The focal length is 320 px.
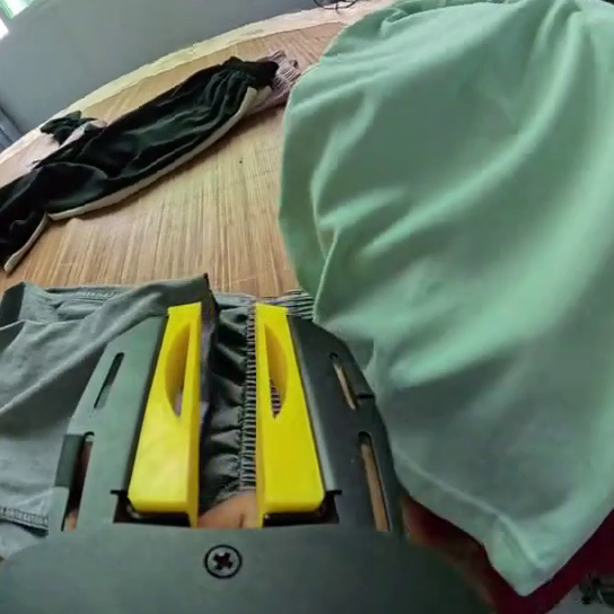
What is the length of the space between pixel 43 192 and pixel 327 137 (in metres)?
0.611

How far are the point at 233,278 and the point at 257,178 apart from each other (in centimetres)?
16.7

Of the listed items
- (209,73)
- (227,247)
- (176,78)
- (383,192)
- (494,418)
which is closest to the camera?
(494,418)

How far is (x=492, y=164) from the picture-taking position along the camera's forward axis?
0.138 m

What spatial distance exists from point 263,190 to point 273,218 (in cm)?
6.0

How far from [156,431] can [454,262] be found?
0.146 m

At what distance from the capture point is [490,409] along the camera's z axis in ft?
0.426

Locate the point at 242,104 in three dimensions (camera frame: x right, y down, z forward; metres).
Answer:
(-0.095, -0.356, 0.481)

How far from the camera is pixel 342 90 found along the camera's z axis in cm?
17.3

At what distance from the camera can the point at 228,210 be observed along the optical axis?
38.4 centimetres

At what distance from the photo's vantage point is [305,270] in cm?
21.1

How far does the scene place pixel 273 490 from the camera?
6.0cm

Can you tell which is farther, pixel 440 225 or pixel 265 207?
pixel 265 207

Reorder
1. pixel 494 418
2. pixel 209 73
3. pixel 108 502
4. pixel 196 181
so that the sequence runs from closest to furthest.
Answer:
pixel 108 502
pixel 494 418
pixel 196 181
pixel 209 73

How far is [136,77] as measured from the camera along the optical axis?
3.120 ft

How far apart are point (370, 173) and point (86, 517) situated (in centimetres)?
19.1

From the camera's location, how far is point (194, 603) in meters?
0.034

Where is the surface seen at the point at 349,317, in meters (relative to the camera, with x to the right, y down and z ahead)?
(0.024, 0.006, 0.181)

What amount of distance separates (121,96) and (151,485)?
4.151 feet

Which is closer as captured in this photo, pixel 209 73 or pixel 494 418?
pixel 494 418

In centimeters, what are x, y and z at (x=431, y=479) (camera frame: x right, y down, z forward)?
(7.6, 9.5, 16.0)

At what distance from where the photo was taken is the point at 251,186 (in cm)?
40.1

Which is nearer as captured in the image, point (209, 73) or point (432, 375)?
point (432, 375)
